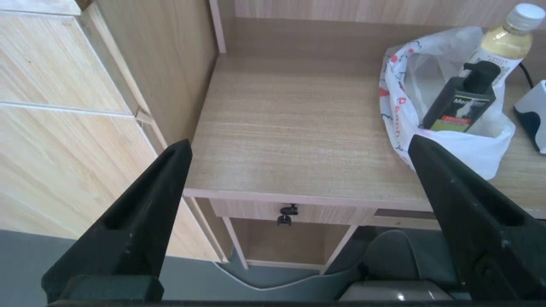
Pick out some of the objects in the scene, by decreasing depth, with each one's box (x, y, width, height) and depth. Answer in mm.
white plastic bag: [380, 27, 135, 153]; 554 mm
small black clamp: [276, 204, 22, 22]; 473 mm
wooden cabinet: [184, 0, 362, 273]; 456 mm
wooden cabinet: [0, 0, 233, 262]; 328 mm

